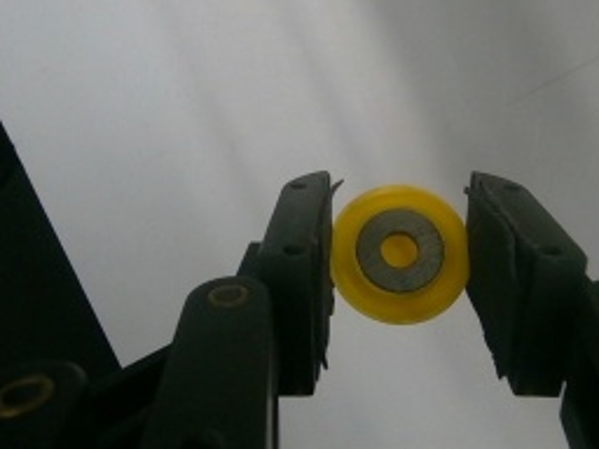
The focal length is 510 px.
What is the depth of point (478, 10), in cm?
23.1
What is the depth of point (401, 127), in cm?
23.1
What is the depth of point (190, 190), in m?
0.230
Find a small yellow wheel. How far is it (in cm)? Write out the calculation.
Position in the image: (363, 279)
Edge pixels: (400, 185), (400, 323)
Apparent size = 323 - 185 = 138 px
Actual size: about 2.4 cm
Distance from the camera = focal length * actual size / apparent size = 510 * 2.4 / 138 = 8.9 cm
